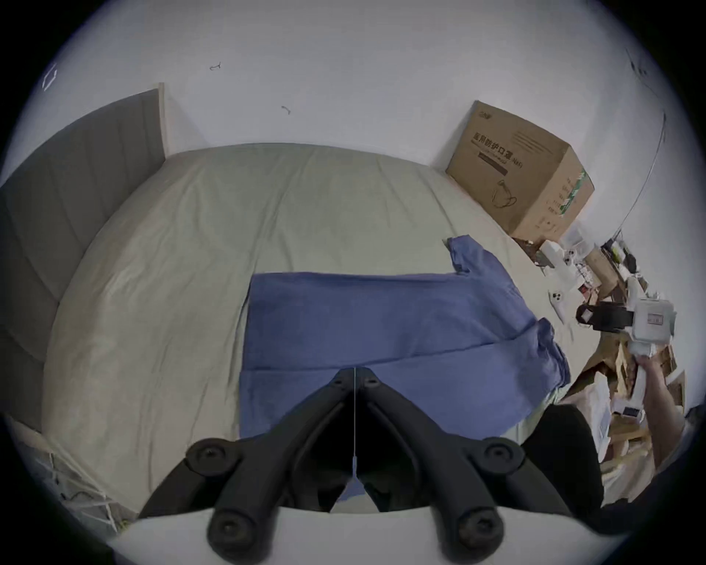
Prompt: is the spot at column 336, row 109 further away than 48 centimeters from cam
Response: Yes.

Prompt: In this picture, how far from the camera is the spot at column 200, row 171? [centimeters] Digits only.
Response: 51.3

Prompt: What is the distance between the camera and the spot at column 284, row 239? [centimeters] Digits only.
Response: 38.5

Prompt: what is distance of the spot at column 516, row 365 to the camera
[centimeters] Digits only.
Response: 30.8

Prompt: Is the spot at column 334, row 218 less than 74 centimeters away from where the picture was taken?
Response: Yes.

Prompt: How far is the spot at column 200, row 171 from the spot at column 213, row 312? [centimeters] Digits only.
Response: 57.5

